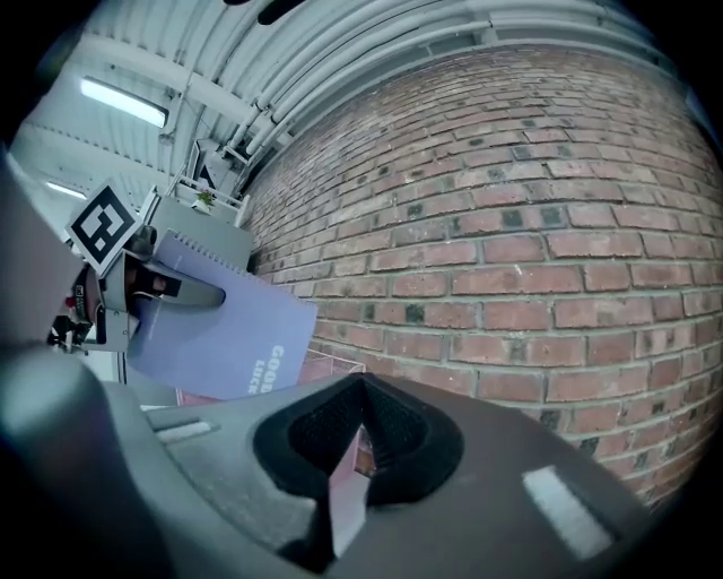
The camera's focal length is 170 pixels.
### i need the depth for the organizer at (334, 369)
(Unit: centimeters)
39.2 centimeters

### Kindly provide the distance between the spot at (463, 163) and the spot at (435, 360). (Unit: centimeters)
44.0 centimeters

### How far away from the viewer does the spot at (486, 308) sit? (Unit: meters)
0.252 meters

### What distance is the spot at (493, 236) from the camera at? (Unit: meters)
0.262 meters

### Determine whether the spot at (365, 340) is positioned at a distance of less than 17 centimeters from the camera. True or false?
false

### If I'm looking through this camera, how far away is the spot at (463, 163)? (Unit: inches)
12.4 inches

